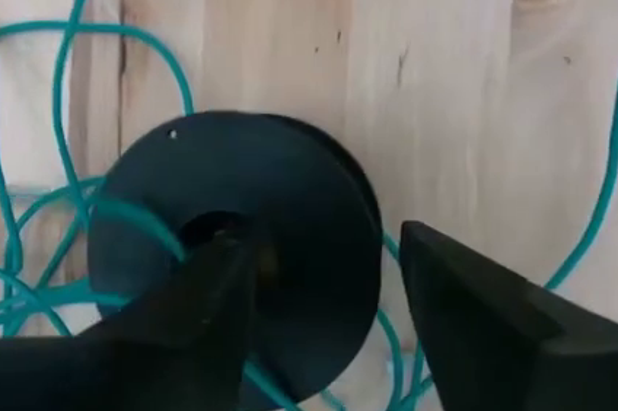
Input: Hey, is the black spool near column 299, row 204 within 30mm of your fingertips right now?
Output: yes
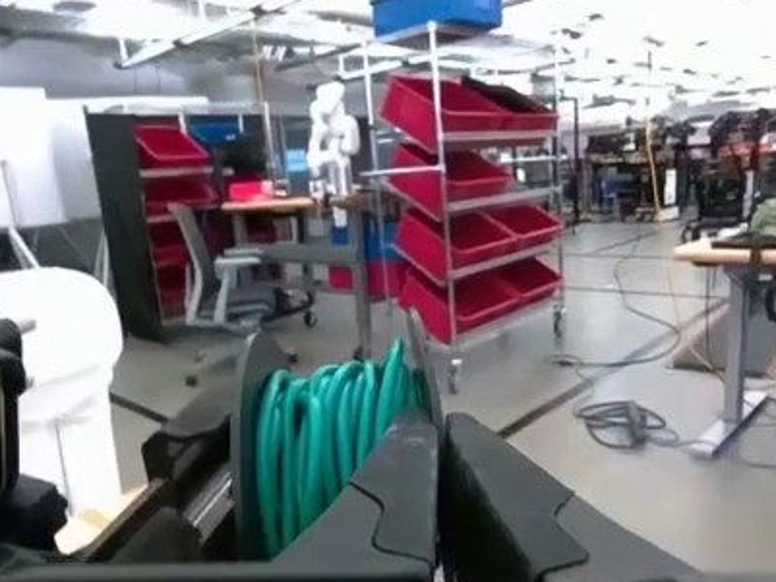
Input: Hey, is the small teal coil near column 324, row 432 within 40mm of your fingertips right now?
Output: yes
